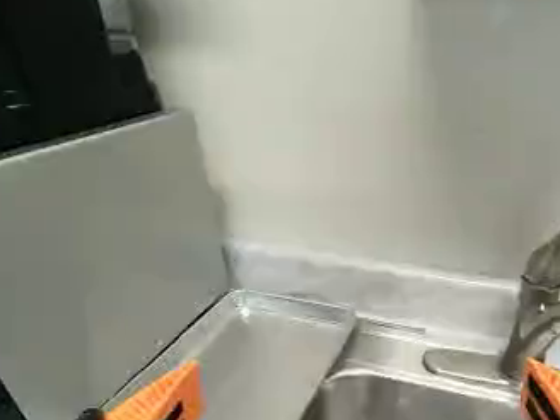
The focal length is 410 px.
Along the camera's viewing axis, the shallow metal tray seen at (x=262, y=385) is 54.0 centimeters out.
Along the camera's viewing axis, the spot at (x=151, y=202) is 55.8 centimeters out.
Along the camera's viewing axis, the spot at (x=222, y=31) is 63.3 centimeters out.
Along the camera's viewing axis, the spot at (x=550, y=332) is 37.8 centimeters out.
Along the camera's viewing axis, the spot at (x=93, y=376) is 49.7 centimeters out.
Along the camera's viewing axis, the spot at (x=93, y=291) is 49.2 centimeters out.
